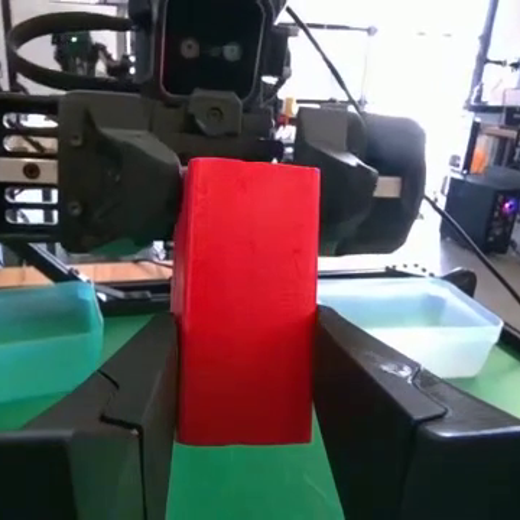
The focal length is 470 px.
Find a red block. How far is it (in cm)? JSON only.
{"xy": [244, 275], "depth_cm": 9.6}
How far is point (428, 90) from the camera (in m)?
3.97
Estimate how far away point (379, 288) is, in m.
0.60
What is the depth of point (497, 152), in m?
3.53
